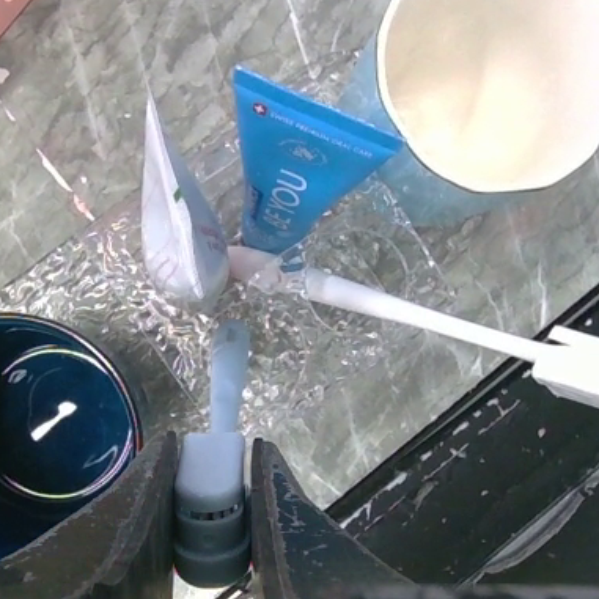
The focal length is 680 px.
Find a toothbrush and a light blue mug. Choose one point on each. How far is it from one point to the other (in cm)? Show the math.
Toothbrush: at (209, 470), depth ≈ 12.7 cm
Light blue mug: at (497, 74), depth ≈ 27.4 cm
Gap across the image ≈ 17.7 cm
Depth gap = 27.4 − 12.7 = 14.7 cm
Straight-line distance = √(gap across the image² + depth gap²) = √(17.7² + 14.7²) = 23.0 cm
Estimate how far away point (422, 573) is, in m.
0.331
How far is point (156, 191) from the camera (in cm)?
16.9
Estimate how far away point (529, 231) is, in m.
0.333
